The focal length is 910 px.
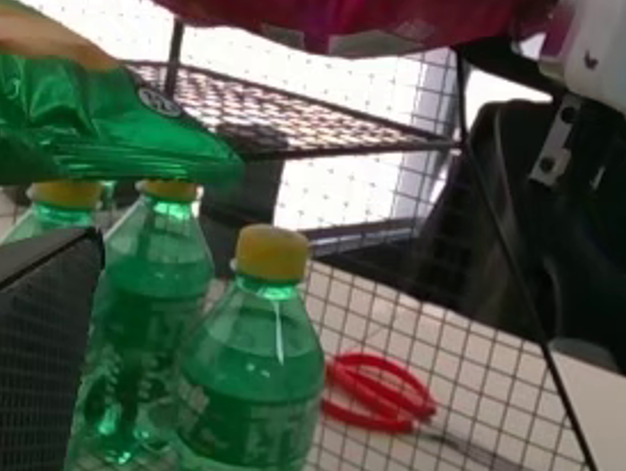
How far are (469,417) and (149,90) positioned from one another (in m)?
0.45

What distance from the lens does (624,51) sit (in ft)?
0.88

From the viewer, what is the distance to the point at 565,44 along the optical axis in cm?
29.7

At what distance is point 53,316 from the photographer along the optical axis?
0.295 feet

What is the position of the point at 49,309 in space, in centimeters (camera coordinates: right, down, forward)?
(-2.6, 0.7, 8.8)

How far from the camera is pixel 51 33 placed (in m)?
0.20

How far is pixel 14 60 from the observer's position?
0.18 metres

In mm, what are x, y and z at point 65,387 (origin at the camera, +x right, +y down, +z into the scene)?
(-25, 16, 93)

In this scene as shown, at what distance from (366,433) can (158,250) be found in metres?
0.20

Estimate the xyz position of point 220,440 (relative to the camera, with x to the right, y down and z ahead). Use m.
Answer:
(-0.037, 0.081, 0.363)

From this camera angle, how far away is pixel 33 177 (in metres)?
0.19

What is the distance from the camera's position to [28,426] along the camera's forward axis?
0.08m

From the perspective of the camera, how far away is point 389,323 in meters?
0.73

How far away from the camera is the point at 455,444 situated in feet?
1.86
